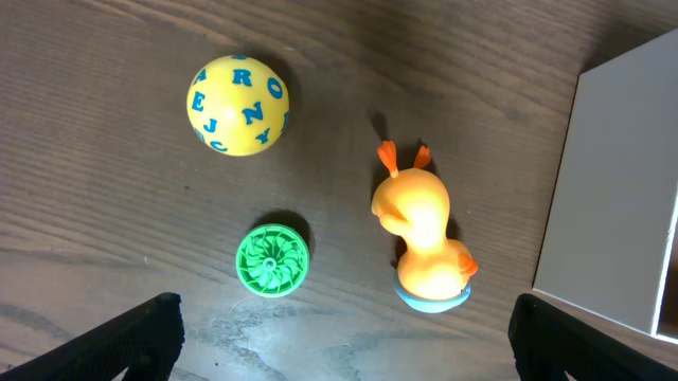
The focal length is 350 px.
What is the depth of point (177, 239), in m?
0.260
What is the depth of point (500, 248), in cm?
28.0
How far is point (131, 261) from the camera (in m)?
0.257
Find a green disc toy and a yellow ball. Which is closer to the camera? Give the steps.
Green disc toy: at (271, 257), depth ≈ 24.0 cm
Yellow ball: at (238, 101), depth ≈ 20.3 cm
Comparison: 20.3 < 24.0
Closer: yellow ball
